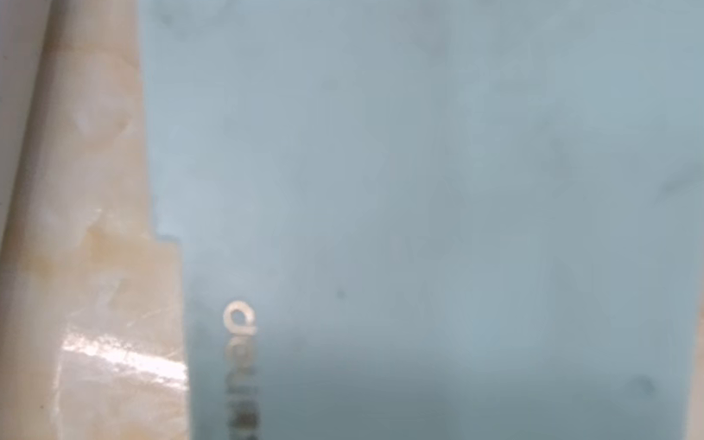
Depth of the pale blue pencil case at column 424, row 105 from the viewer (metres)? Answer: 0.063 m
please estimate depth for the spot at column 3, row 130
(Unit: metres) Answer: 0.156 m
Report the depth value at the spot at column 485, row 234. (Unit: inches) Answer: 2.6 in
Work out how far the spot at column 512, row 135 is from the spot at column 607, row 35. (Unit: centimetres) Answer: 1.5 cm
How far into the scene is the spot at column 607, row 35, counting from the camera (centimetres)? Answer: 5.9 cm
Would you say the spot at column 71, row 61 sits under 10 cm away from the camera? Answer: no
